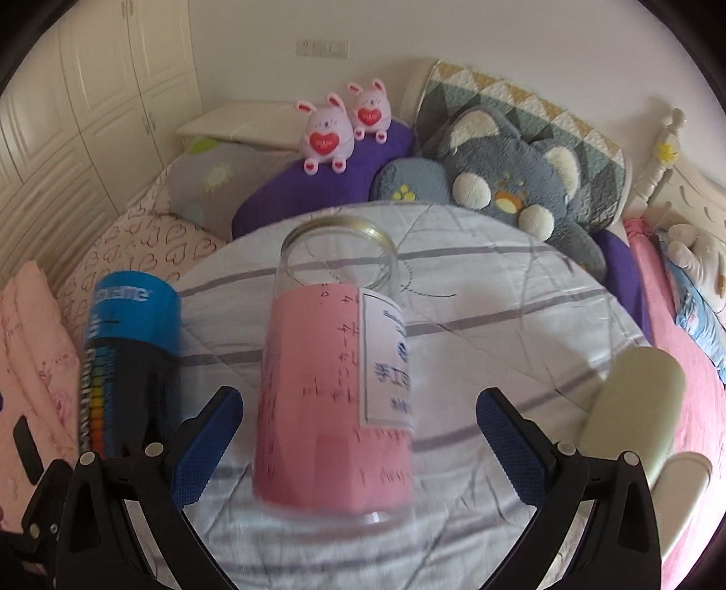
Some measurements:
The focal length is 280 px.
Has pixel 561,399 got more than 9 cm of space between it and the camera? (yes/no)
yes
